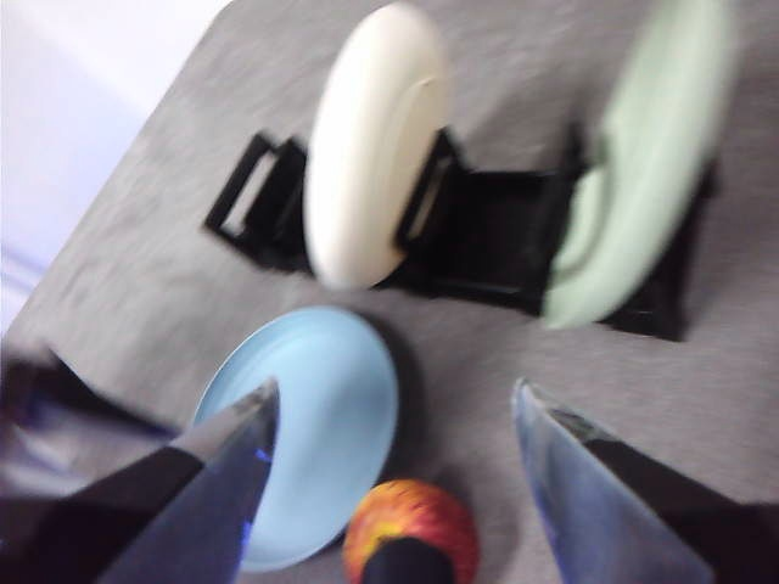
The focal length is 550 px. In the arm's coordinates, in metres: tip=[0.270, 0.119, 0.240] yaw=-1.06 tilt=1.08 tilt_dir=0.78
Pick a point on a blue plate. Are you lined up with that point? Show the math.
Blue plate: at (331, 364)
Where the gripper would land, going straight down: (584, 570)
Offset right in the picture ≈ -0.170 m
Offset up in the picture ≈ 0.164 m
Picture right, in the arm's axes = (cos(yaw), sin(yaw)) = (cos(-1.06), sin(-1.06)) = (0.489, -0.872)
Picture up, in the arm's axes = (-sin(yaw), cos(yaw)) = (0.872, 0.489)
Move = offset right · picture right + offset up · picture up = -0.170 · (0.489, -0.872) + 0.164 · (0.872, 0.489) = (0.060, 0.228) m
New position = tip + move = (0.270, 0.119) + (0.060, 0.228) = (0.330, 0.347) m
Length of the move = √(0.060² + 0.228²) = 0.236 m
Lined up (within 0.02 m)? 0.236 ≥ 0.02, so no
